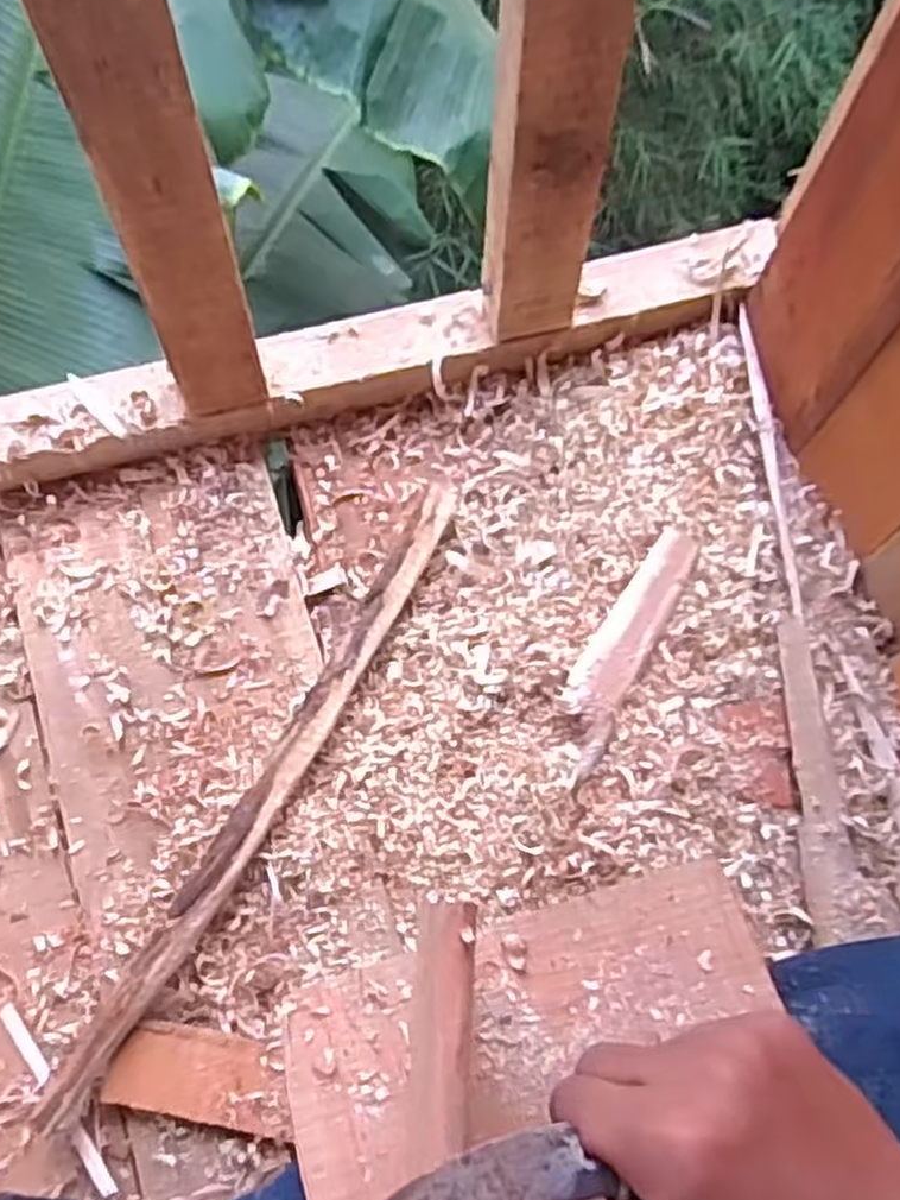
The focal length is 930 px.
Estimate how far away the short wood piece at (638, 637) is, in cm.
57.9
